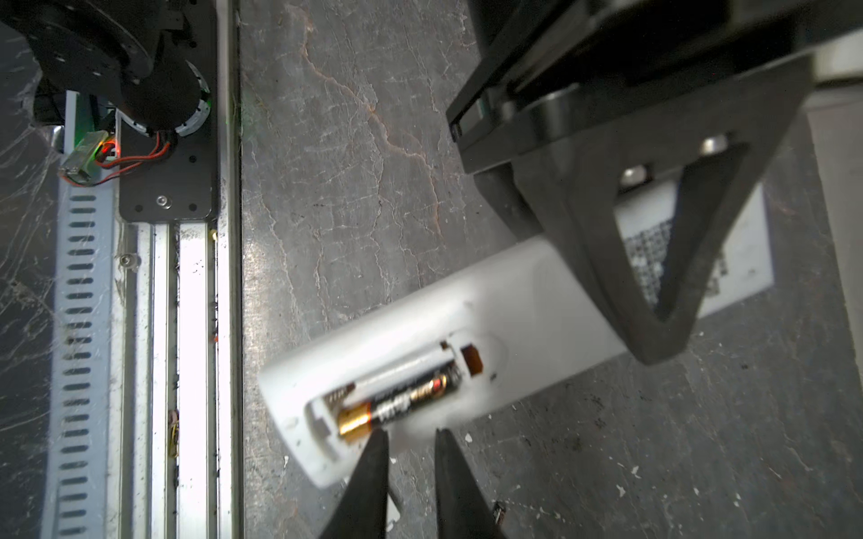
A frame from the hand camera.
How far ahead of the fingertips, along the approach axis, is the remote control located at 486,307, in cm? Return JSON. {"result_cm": 2.1}
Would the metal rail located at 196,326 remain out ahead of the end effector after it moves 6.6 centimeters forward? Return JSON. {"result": true}
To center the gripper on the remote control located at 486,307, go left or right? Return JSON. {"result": "right"}
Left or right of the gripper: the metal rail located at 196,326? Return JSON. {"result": "left"}
